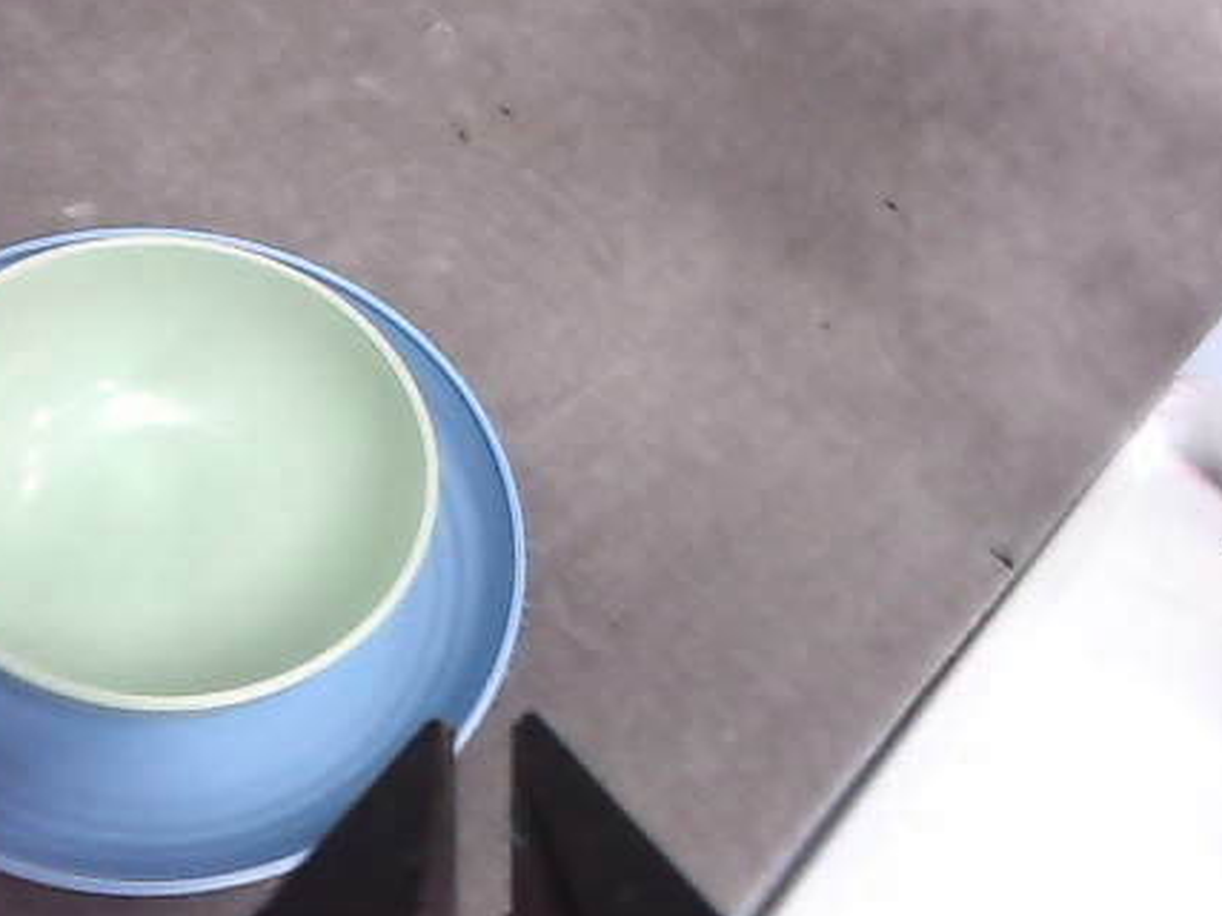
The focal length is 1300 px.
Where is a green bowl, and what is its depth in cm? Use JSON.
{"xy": [155, 456], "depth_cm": 38.4}
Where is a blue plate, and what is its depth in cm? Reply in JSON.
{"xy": [67, 794], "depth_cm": 32.6}
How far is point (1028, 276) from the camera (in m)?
0.54
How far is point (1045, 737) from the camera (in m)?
0.42
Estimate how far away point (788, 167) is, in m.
0.54
